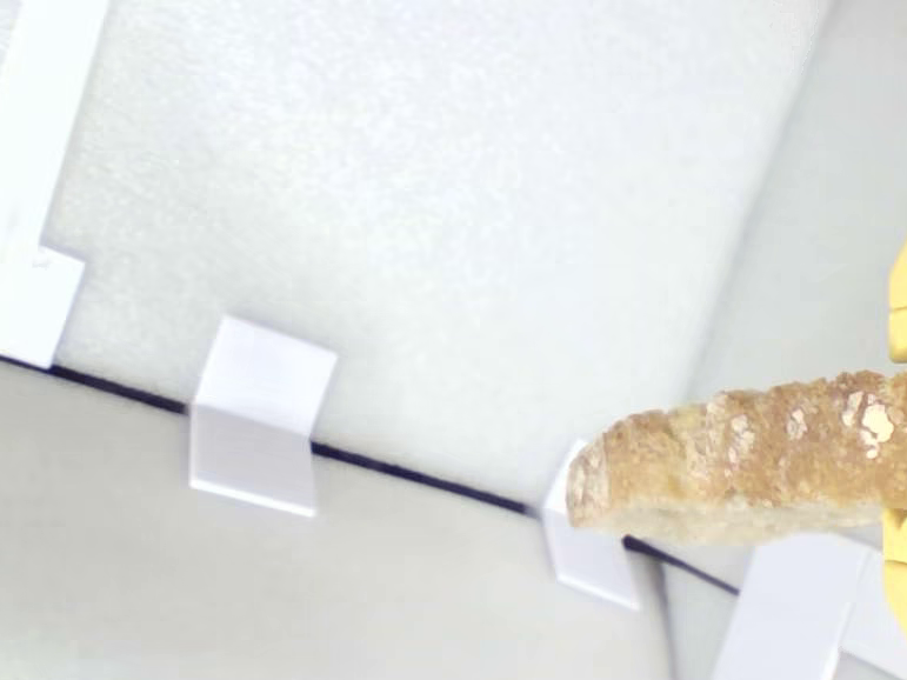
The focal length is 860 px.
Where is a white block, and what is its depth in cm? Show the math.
Pixel: (267, 372)
Endpoints: (196, 399), (312, 428)
Size in the image = √((312 - 196)² + (428 - 399)²) = 120 px
Physical size ≈ 7.1 cm
Distance = focal length × physical size / size in the image = 860 × 7.1 / 120 = 50.9 cm
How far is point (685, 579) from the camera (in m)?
0.59
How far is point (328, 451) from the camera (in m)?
0.54
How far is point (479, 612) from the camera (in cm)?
51.5
